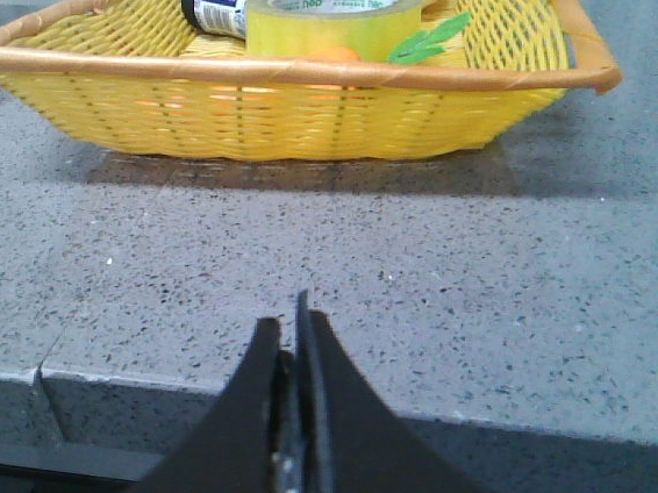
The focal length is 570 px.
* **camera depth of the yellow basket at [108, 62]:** 26.3 cm
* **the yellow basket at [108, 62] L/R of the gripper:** left
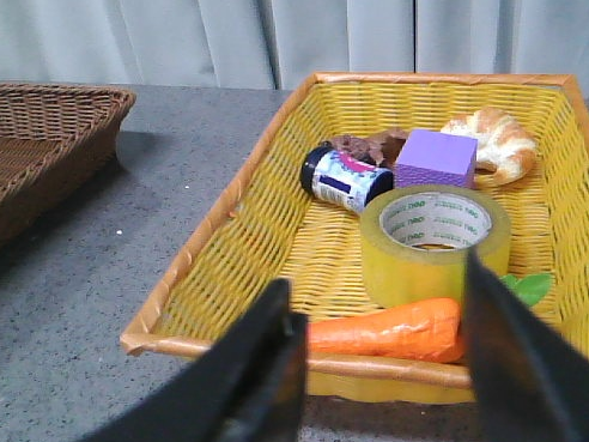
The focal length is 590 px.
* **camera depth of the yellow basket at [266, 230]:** 48.0 cm
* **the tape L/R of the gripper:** right
